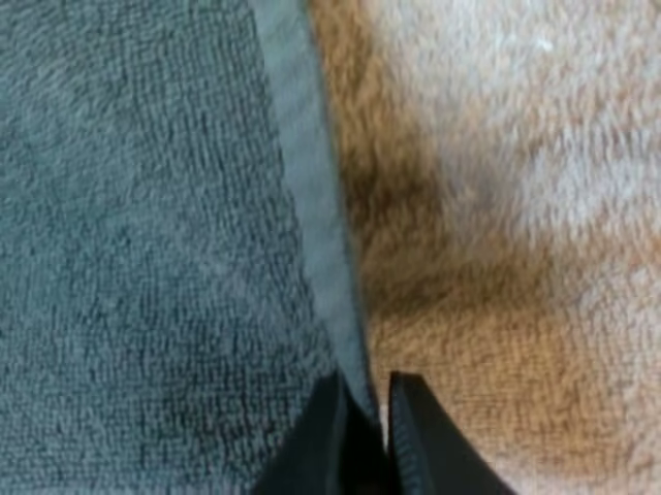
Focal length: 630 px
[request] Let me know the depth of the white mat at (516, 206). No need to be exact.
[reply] about 144 millimetres
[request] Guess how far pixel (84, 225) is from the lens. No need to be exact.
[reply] about 152 millimetres
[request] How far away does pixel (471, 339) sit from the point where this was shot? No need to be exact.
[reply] about 152 millimetres
